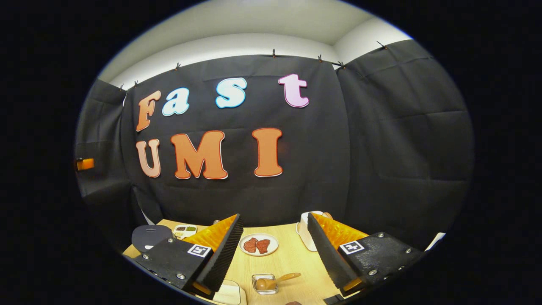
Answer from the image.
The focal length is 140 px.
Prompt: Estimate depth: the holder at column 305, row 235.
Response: about 52.2 cm

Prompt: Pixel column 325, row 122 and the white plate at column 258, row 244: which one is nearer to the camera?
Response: the white plate at column 258, row 244

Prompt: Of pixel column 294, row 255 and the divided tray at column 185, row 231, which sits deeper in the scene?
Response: the divided tray at column 185, row 231

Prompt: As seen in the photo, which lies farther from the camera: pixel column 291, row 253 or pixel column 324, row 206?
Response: pixel column 324, row 206

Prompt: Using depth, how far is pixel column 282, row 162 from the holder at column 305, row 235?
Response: about 46.4 cm

